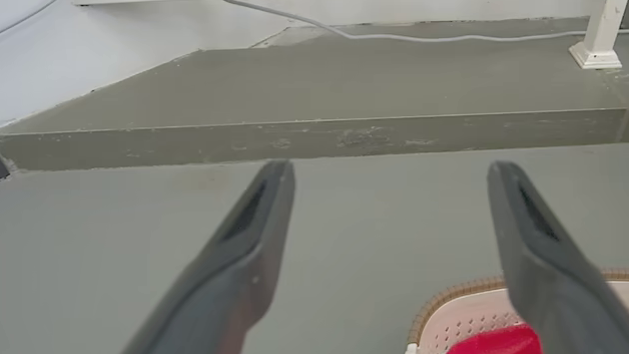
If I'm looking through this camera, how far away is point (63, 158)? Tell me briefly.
Point (63, 158) sits about 822 mm away.
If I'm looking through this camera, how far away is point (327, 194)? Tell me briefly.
Point (327, 194) sits about 735 mm away.
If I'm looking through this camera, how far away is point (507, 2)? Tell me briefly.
Point (507, 2) sits about 962 mm away.
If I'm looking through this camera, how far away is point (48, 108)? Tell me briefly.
Point (48, 108) sits about 835 mm away.
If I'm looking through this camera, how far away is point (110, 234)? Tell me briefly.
Point (110, 234) sits about 729 mm away.
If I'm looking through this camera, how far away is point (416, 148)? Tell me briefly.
Point (416, 148) sits about 770 mm away.
